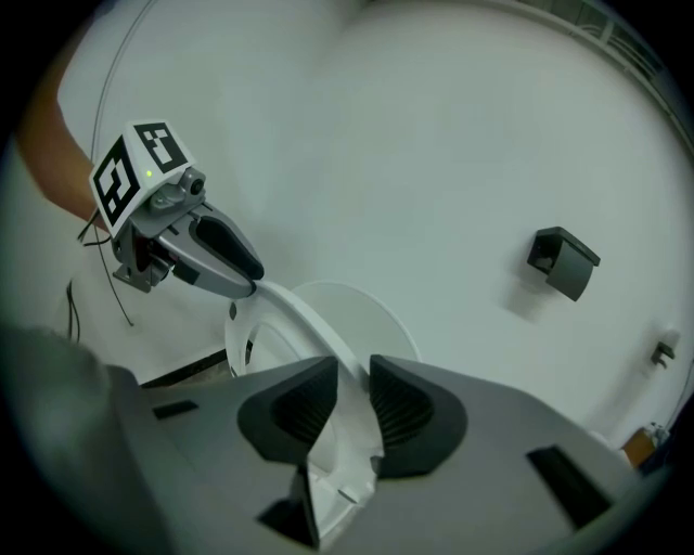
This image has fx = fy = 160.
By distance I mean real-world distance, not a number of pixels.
The direct distance between point (x=347, y=147) and point (x=299, y=260) works out to 47 cm.
The direct distance between point (x=308, y=142) and point (x=233, y=256) works out to 66 cm.
The direct distance between point (x=463, y=237) and point (x=241, y=195) works out to 85 cm.
Looking through the camera, point (x=463, y=237) is about 40 cm away.
The range from the camera to point (x=347, y=147) is 50 cm.
Of point (x=241, y=195) and point (x=261, y=239), the one with the larger depth is point (x=261, y=239).
Point (x=299, y=260) is at a depth of 66 cm.
Between point (x=233, y=256) and point (x=308, y=142), the greater distance from the camera belongs to point (x=308, y=142).
